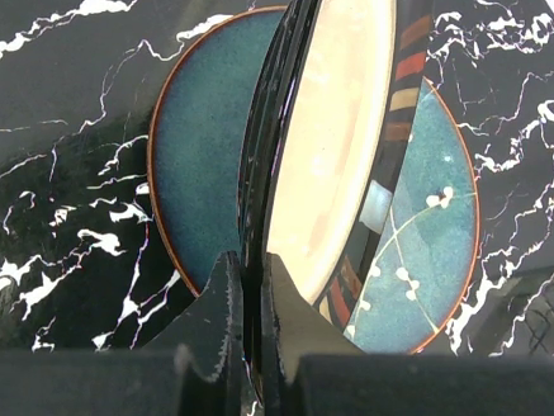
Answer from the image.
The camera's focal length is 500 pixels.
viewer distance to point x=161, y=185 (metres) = 0.238
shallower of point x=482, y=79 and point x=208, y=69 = point x=208, y=69
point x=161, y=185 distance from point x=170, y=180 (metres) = 0.007
